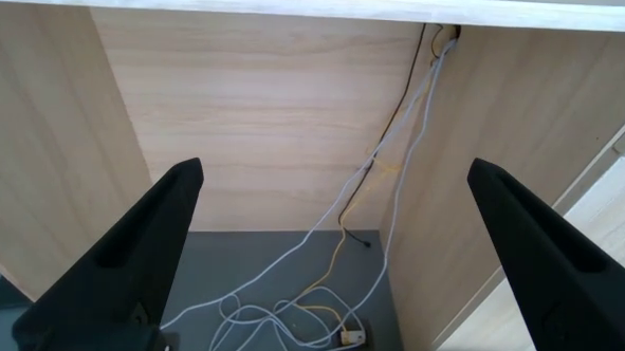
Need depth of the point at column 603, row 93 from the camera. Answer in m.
0.469

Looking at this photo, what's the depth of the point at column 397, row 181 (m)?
1.178

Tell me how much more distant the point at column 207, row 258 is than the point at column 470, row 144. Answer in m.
0.497

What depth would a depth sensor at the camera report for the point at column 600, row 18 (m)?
0.223

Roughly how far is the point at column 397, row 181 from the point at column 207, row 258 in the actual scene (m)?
0.713

